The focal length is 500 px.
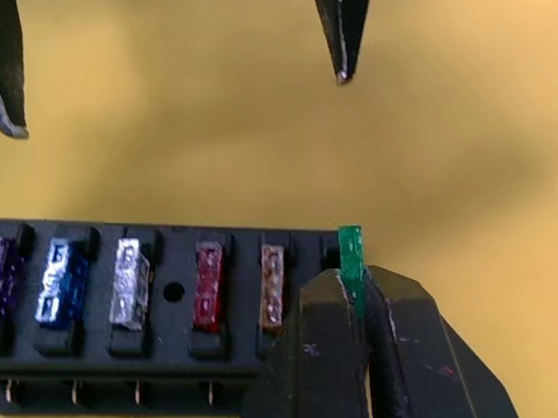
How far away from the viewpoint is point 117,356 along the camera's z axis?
0.120 meters

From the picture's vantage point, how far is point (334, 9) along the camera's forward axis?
0.122 metres

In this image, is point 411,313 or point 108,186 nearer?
point 411,313

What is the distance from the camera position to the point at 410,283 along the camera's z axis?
0.275 ft

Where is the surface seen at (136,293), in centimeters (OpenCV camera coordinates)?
(-3.5, 2.1, 12.2)

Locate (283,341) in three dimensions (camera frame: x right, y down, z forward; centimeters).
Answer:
(0.1, 1.9, 7.1)

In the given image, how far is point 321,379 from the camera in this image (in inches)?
2.42

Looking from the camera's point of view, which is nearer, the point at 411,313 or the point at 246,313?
the point at 411,313

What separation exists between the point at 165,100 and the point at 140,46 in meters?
0.026

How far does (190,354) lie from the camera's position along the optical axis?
0.120 m

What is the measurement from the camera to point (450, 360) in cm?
6.6

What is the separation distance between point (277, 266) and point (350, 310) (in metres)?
0.055

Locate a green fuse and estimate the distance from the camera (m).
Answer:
[349,255], 0.096 m

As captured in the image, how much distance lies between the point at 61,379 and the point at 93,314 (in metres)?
0.018

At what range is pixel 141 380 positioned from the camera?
12.6 centimetres

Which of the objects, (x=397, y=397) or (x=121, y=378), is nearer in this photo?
(x=397, y=397)

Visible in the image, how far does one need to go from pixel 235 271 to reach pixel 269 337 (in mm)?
20

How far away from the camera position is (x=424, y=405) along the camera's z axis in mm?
59
